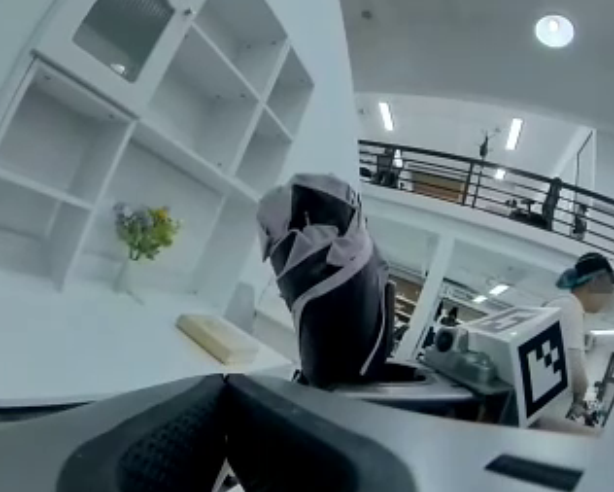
What's the camera depth reading for the umbrella at pixel (331, 292) (millimeters)?
Answer: 189 mm
What's the camera depth reading for the spot at (385, 417) (millimeters)?
Answer: 76 mm
What's the camera depth reading for the spot at (276, 238) (millimeters)?
Answer: 209 mm
What's the camera depth reading for the spot at (407, 195) (millimeters)?
Answer: 5299 mm
